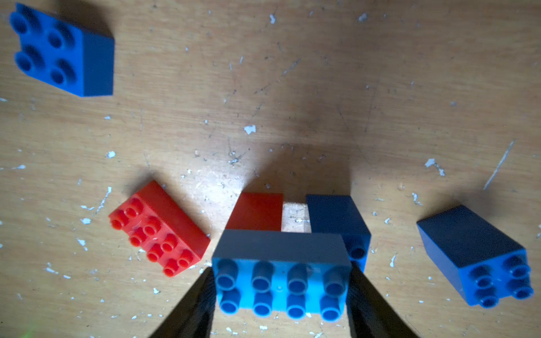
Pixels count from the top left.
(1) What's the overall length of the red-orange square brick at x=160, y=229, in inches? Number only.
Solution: 2.4
